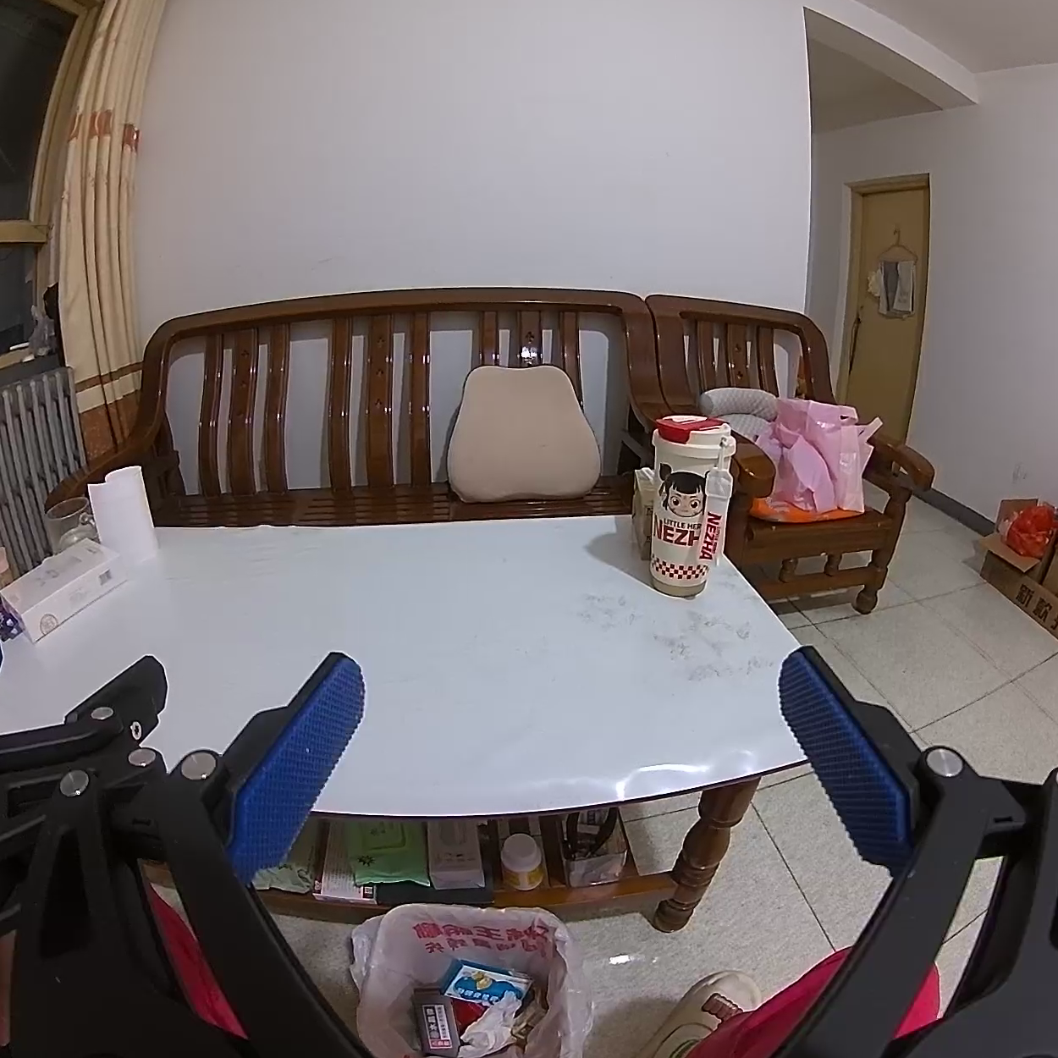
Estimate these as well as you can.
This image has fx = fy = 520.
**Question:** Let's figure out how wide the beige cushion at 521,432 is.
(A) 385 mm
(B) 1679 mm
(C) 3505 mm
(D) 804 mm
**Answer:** (A)

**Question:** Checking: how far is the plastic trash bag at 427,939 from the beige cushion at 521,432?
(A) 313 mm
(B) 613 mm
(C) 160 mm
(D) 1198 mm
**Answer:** (D)

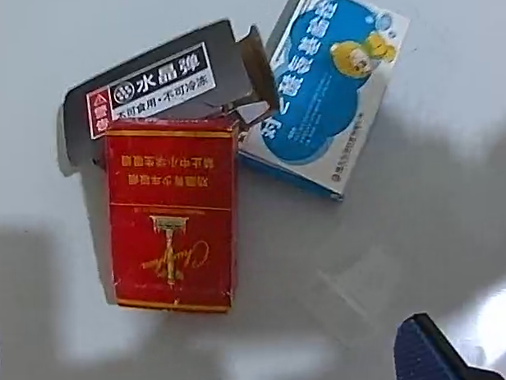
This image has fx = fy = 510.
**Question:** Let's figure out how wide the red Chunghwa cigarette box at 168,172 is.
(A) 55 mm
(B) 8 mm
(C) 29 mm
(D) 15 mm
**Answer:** (A)

